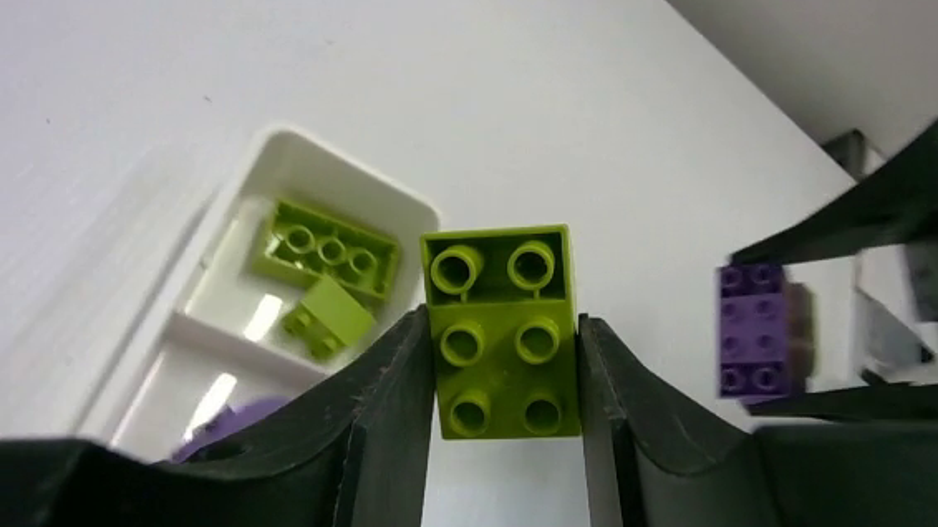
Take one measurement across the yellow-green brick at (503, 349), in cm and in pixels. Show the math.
Actual span ≈ 4.5 cm
Endpoints: (494, 231), (510, 438)
Span in the image = √((510 − 494)² + (438 − 231)²) = 208 px
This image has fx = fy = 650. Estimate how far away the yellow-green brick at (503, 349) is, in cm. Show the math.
Depth = focal length × actual span / span in the image = 650 × 4.5 / 208 = 14.1 cm
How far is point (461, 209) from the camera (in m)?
0.397
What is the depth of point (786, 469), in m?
0.036
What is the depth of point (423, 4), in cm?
43.5
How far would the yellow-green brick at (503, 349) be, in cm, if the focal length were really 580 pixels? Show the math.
Depth = focal length × actual span / span in the image = 580 × 4.5 / 208 = 12.5 cm
